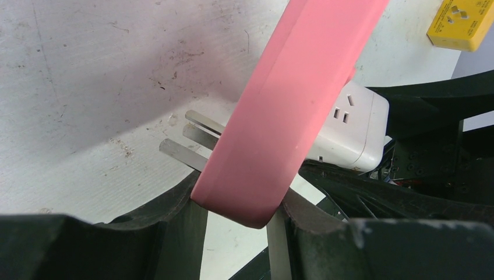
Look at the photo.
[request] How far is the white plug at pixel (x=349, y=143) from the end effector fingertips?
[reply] 6.8 cm
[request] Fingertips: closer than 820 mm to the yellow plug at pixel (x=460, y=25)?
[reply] Yes
